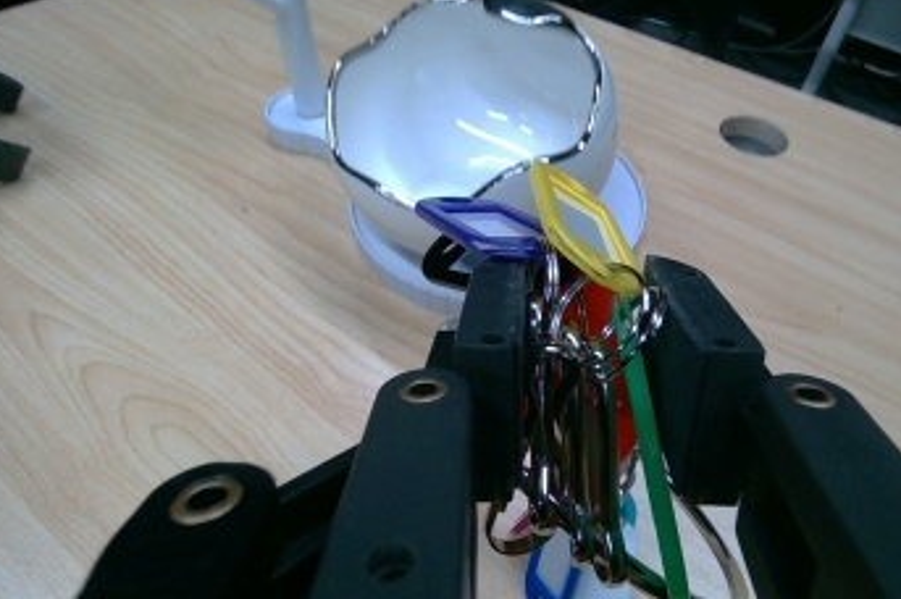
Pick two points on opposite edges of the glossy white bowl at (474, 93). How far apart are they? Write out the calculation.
Actual span ≈ 12.4 cm
Opposite edges: (335, 157), (603, 63)
Apparent span = √((603 - 335)² + (157 - 63)²) = 284 px
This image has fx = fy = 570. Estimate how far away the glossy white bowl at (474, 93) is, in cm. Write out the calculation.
Distance = focal length × actual span / apparent span = 570 × 12.4 / 284 = 24.9 cm
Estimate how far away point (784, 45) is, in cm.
179.9
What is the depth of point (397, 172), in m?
0.239
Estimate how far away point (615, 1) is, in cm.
173.8
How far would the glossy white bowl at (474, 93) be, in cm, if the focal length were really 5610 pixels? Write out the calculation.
Distance = focal length × actual span / apparent span = 5610 × 12.4 / 284 = 244.9 cm
